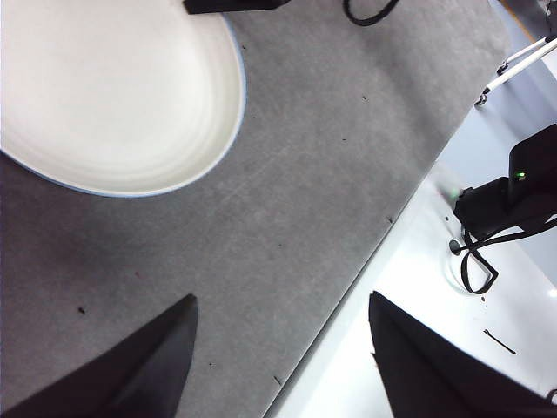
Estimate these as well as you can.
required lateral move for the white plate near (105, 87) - Left
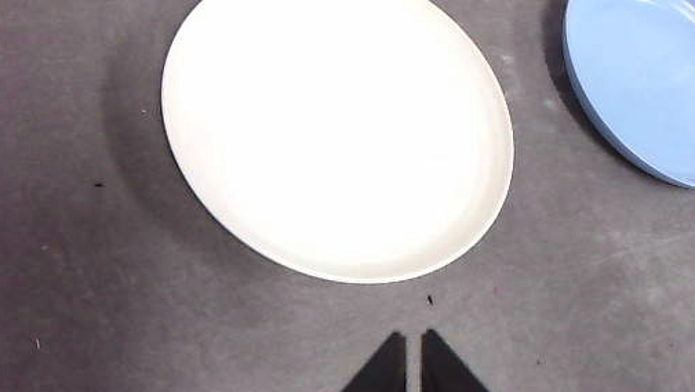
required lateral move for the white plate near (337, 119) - Left
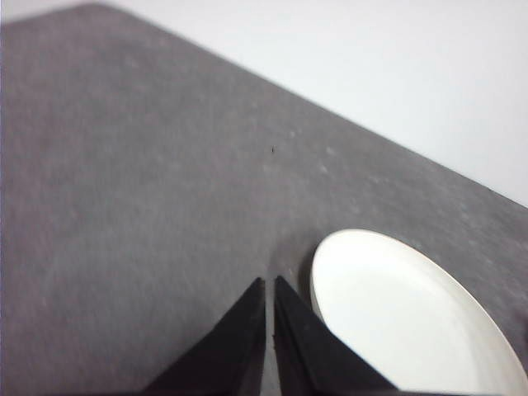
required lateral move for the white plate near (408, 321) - Right
